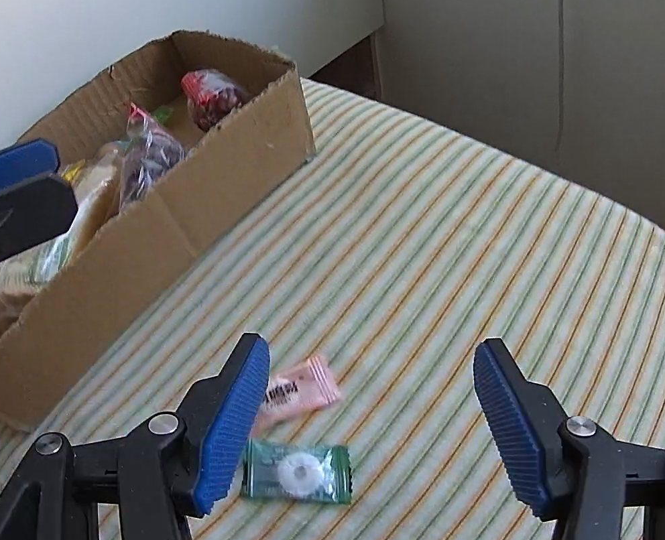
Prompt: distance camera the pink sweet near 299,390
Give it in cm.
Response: It's roughly 16.7 cm from the lens.

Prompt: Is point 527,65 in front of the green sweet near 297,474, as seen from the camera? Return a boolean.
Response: False

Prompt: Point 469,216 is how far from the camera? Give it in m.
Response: Around 0.202 m.

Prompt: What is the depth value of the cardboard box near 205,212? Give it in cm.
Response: About 20.1 cm.

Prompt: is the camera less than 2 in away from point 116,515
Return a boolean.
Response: False

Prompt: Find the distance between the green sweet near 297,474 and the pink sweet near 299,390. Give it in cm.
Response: It's about 3.6 cm.

